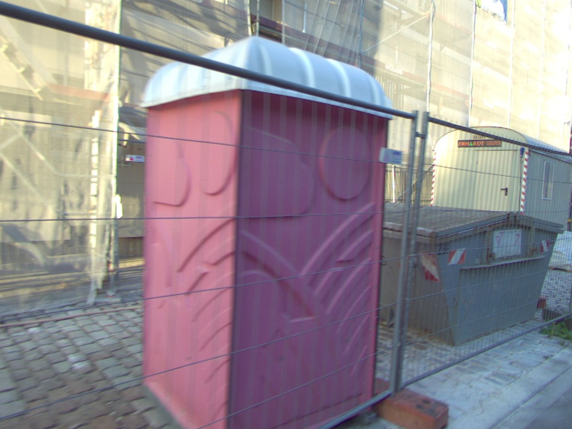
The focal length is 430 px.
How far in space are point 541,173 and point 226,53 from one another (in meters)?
10.2

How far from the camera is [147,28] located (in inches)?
51.7

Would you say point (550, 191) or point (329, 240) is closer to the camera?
point (329, 240)

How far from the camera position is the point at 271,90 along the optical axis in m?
2.11

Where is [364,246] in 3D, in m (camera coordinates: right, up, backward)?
(0.85, -0.34, -4.77)

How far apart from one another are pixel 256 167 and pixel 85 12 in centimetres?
108

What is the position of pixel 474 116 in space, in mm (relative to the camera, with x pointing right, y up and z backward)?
(7396, 3724, -17033)

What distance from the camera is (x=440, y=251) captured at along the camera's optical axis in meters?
4.07

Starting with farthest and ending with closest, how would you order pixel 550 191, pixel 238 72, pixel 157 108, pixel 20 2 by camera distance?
pixel 550 191 > pixel 157 108 > pixel 238 72 > pixel 20 2

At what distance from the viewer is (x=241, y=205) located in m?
2.11

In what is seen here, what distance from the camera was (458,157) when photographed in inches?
405

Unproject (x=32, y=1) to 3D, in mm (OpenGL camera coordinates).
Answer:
(-713, 573, -1181)

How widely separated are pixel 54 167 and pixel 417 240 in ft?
13.1

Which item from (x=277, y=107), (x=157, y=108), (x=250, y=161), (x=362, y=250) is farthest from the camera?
(x=362, y=250)

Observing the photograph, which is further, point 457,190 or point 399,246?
point 457,190

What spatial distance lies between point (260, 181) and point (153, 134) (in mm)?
1104

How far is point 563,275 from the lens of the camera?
8.36 meters

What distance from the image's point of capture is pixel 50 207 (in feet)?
15.9

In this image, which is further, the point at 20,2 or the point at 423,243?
the point at 423,243

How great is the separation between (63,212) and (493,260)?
4.74 metres

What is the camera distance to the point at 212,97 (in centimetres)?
170

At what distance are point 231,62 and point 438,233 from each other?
9.44ft

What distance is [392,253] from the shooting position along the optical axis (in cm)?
451
